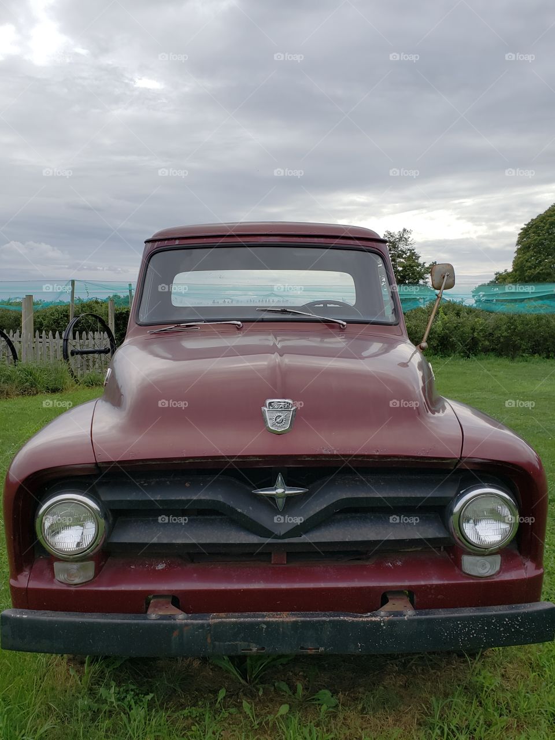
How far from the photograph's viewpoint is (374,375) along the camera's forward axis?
2357 millimetres

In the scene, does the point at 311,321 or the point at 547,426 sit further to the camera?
the point at 547,426

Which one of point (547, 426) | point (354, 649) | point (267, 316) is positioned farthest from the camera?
point (547, 426)

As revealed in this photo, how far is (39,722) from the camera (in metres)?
2.20

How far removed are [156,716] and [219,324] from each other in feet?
5.70

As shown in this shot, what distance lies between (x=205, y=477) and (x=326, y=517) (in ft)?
1.42

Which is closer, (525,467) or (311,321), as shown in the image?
(525,467)

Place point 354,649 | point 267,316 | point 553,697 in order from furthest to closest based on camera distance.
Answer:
point 267,316 → point 553,697 → point 354,649

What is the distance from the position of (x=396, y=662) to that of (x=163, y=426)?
1490mm

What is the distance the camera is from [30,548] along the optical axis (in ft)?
6.83

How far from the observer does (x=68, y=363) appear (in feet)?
37.1

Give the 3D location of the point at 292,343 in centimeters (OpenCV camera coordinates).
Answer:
(7, -12, 271)

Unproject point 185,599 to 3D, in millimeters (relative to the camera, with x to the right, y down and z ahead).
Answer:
(-300, 745, 1981)

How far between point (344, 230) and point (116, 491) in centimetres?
223

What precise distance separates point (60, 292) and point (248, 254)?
419 inches

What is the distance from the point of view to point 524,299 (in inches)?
680

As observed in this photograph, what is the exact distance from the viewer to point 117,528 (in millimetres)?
2057

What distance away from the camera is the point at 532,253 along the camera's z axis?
39.5 m

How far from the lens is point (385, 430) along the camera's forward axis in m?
2.12

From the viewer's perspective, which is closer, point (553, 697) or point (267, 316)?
point (553, 697)

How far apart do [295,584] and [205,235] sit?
2.20 m

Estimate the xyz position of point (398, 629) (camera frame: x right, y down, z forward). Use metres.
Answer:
(0.38, 0.82, 1.91)

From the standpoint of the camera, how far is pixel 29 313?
12070mm
